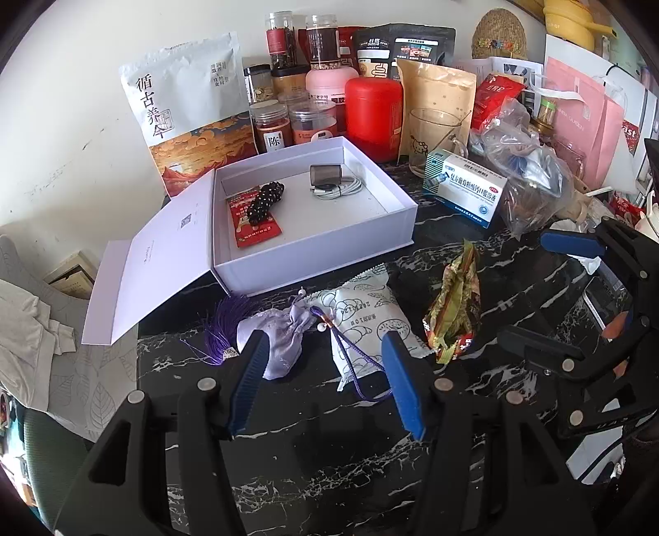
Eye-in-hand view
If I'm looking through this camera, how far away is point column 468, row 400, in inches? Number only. 2.5
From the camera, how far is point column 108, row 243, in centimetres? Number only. 35.6
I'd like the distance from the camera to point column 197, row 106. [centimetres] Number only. 29.0
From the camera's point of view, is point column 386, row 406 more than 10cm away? Yep
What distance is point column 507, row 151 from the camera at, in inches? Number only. 10.5
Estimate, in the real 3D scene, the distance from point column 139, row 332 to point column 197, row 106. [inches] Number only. 13.0
